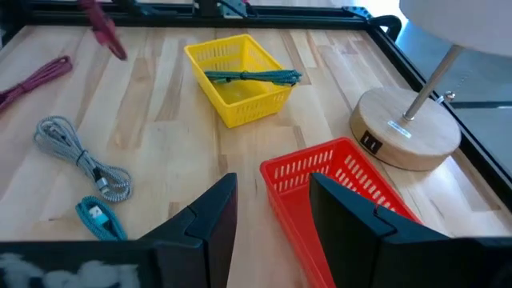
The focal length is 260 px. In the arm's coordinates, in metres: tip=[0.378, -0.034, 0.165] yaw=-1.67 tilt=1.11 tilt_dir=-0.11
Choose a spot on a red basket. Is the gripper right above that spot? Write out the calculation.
Red basket: pixel (298, 210)
Where the gripper would land: below the picture
Error right in the picture: about 0.042 m
Error up in the picture: about 0.082 m
Picture right, in the arm's axes = (cos(yaw), sin(yaw)) = (cos(-1.67), sin(-1.67)) = (-0.099, -0.995)
Picture up, in the arm's axes = (-sin(yaw), cos(yaw)) = (0.995, -0.099)
Move = error right * picture right + error up * picture up = 0.042 * (-0.099, -0.995) + 0.082 * (0.995, -0.099) = (0.077, -0.050) m
Target = tip + move = (0.378, -0.034) + (0.077, -0.050) = (0.455, -0.084) m
Length of the move = sqrt(0.077^2 + (-0.050)^2) = 0.092 m
Lined up (within 0.02 m)? 0.092 >= 0.02, so no
